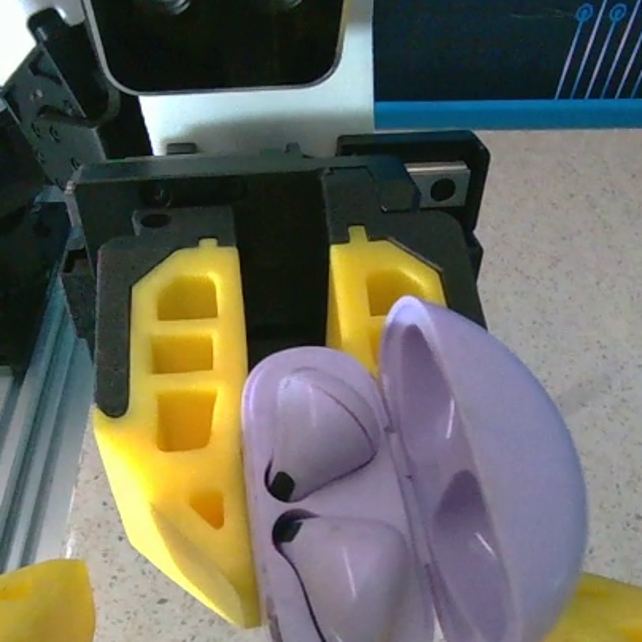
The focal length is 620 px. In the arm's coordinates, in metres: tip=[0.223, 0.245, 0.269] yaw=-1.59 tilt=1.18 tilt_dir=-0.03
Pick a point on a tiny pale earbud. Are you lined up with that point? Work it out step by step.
Tiny pale earbud: pixel (329, 428)
Where the gripper would land if it went straight down: (289, 590)
Gap right in the picture ~ 0.005 m
Gap up in the picture ~ 0.013 m
Picture right, in the arm's axes = (cos(yaw), sin(yaw)) = (cos(-1.59), sin(-1.59)) = (-0.019, -1.000)
Picture up, in the arm's axes = (-sin(yaw), cos(yaw)) = (1.000, -0.019)
Move = gap right * picture right + gap up * picture up = 0.005 * (-0.019, -1.000) + 0.013 * (1.000, -0.019) = (0.013, -0.005) m
Target = tip + move = (0.223, 0.245) + (0.013, -0.005) = (0.236, 0.240) m
Length of the move = sqrt(0.013**2 + (-0.005)**2) = 0.014 m
Lined up (within 0.02 m)? 0.014 < 0.02, so yes
